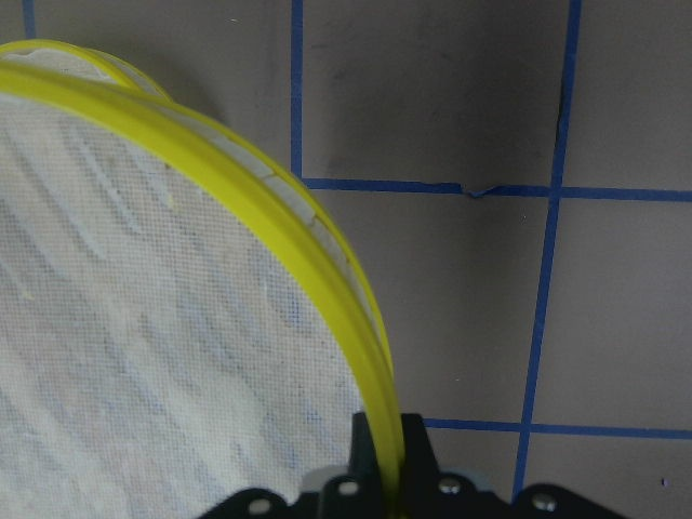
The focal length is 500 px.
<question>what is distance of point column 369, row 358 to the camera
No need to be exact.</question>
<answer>About 11 cm.</answer>
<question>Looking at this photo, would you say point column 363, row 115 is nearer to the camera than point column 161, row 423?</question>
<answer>No.</answer>
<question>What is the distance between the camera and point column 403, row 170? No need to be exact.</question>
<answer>About 46 cm.</answer>
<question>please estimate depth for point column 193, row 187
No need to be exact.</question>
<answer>About 14 cm.</answer>
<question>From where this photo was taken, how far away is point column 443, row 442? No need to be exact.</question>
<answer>About 52 cm.</answer>
